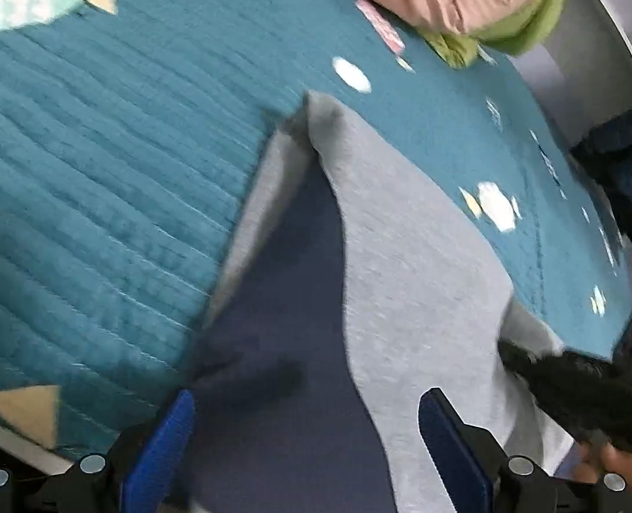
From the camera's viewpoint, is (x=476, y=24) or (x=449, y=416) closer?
(x=449, y=416)

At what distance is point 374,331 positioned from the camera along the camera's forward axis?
181mm

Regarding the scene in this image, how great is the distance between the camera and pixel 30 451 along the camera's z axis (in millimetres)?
96

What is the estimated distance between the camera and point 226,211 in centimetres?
18.3

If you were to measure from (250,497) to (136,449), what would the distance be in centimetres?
7.6

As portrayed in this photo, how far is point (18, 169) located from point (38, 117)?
0.110 ft

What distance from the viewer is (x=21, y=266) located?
116 mm

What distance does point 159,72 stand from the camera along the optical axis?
0.189 metres

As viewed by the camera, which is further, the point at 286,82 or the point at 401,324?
the point at 286,82

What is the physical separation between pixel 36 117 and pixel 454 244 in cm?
25.9

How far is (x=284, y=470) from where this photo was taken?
0.133 metres

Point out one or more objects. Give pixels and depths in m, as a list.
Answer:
- teal quilted bed cover (42, 153): 0.134 m
- grey sweatshirt (413, 271): 0.201 m
- navy panel (288, 365): 0.155 m

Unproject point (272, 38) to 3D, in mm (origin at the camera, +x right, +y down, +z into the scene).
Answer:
(-35, -186, 265)

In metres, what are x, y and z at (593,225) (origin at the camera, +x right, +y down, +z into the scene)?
(0.806, -0.116, 0.823)

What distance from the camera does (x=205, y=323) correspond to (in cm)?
15.7

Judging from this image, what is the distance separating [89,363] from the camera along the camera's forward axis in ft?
0.402

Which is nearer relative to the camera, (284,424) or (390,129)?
(284,424)
